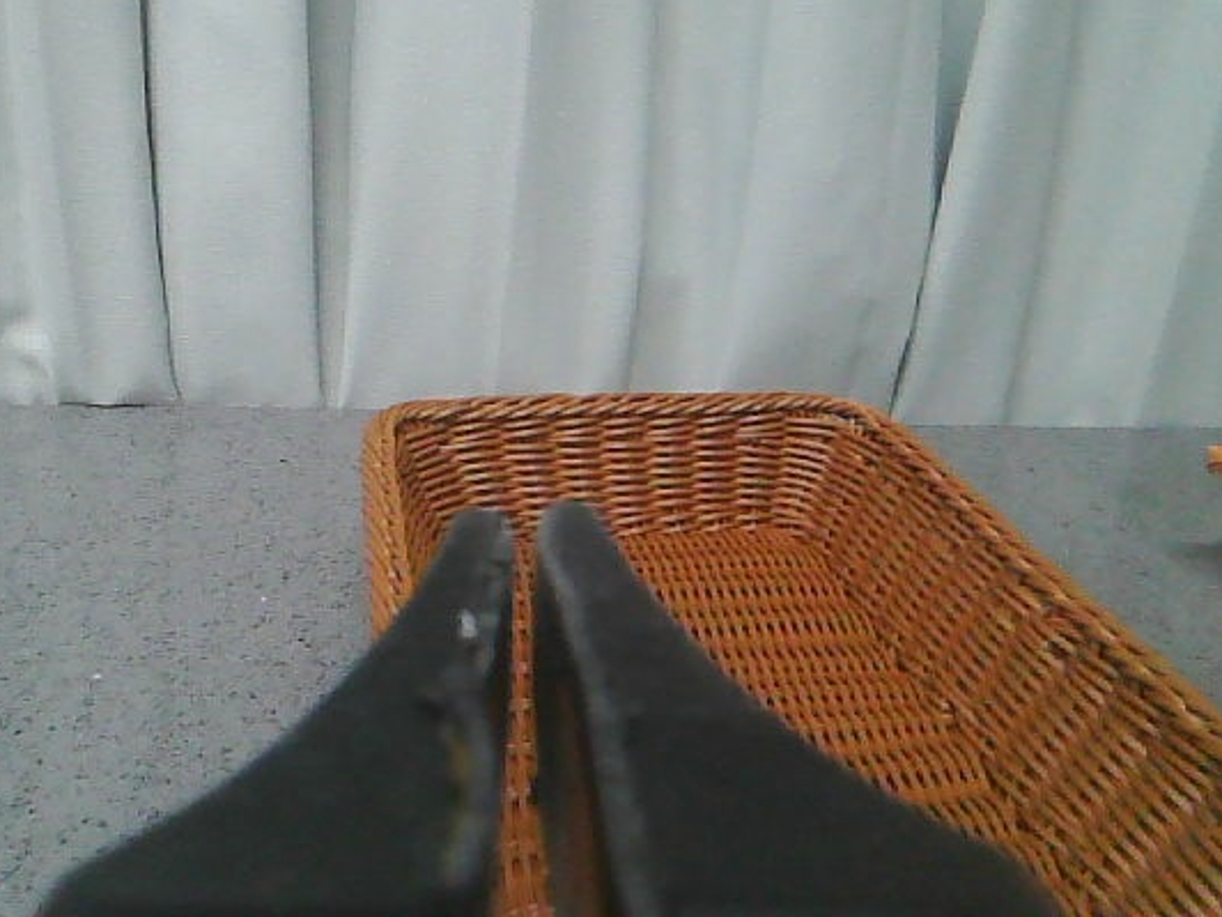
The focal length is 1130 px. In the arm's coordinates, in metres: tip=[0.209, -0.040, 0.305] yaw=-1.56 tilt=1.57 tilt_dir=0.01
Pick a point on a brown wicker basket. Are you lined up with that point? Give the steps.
Brown wicker basket: pixel (887, 506)
Spot straight below the gripper: below the image
Offset right in the image ≈ 0.181 m
Offset up in the image ≈ 0.329 m
Image right, in the arm's axes = (cos(yaw), sin(yaw)) = (cos(-1.56), sin(-1.56)) = (0.011, -1.000)
Image up, in the arm's axes = (-sin(yaw), cos(yaw)) = (1.000, 0.011)
Move = offset right * image right + offset up * image up = 0.181 * (0.011, -1.000) + 0.329 * (1.000, 0.011) = (0.331, -0.177) m
New position = tip + move = (0.209, -0.040) + (0.331, -0.177) = (0.540, -0.217) m
Length of the move = sqrt(0.331^2 + (-0.177)^2) = 0.375 m
Lined up (within 0.02 m)? 0.375 >= 0.02, so no
